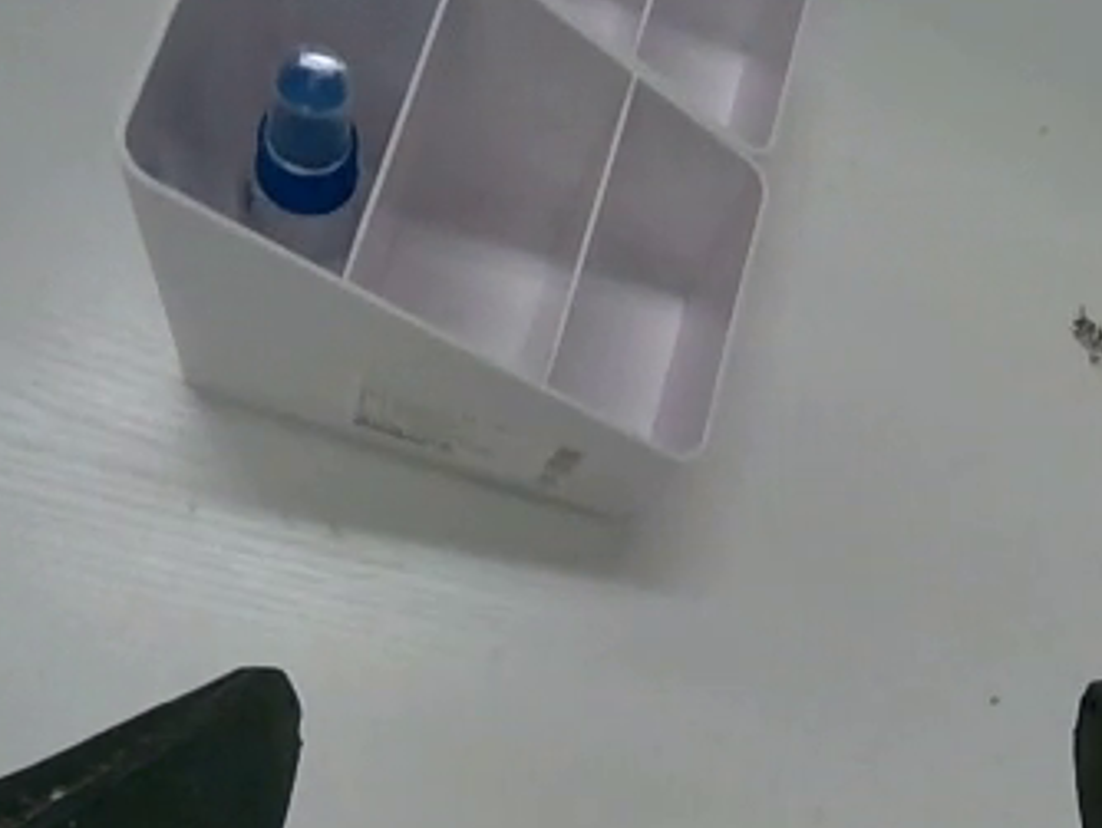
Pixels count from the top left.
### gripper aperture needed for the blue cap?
20 millimeters

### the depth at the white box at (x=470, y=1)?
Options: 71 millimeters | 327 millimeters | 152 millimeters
327 millimeters

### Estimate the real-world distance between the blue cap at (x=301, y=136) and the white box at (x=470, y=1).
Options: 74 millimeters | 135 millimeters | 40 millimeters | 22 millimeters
74 millimeters

